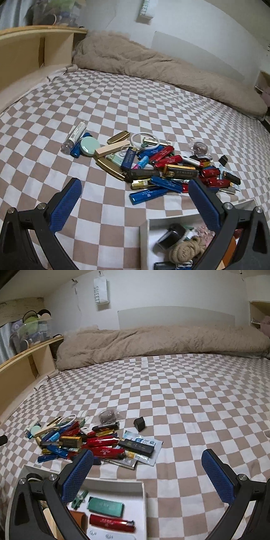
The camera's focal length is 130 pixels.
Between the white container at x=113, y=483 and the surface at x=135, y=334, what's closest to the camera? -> It looks like the white container at x=113, y=483 is nearer.
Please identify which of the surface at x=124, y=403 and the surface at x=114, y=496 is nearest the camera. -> That's the surface at x=114, y=496.
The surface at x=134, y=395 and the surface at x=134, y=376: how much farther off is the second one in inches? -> That's about 5.4 in.
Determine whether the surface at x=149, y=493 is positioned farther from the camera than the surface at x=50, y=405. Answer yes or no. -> no
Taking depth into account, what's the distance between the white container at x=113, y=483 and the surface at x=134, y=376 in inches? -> Straight line: 19.8 in.
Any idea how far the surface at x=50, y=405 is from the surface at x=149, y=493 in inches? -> Approximately 23.0 in.
